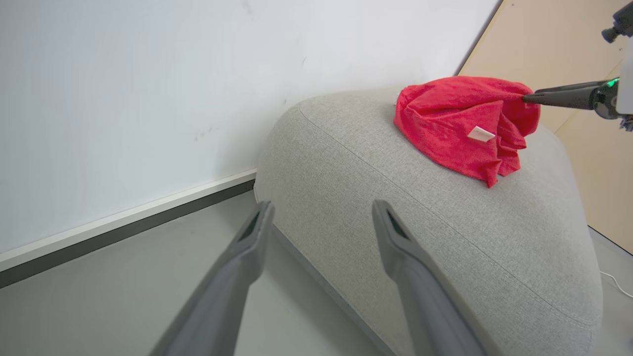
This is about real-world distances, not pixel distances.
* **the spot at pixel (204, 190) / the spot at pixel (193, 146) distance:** 12.1 cm.
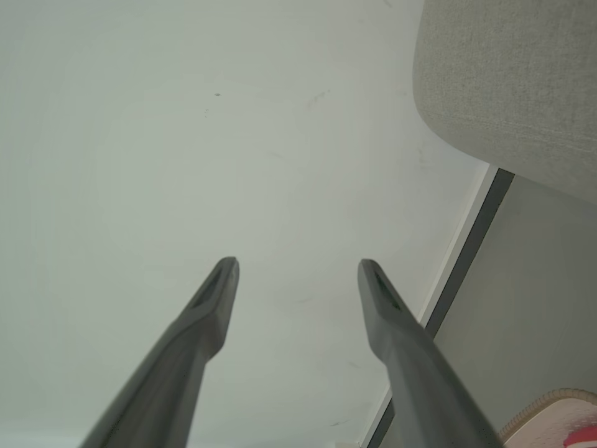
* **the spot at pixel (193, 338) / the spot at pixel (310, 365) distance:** 81.8 cm.
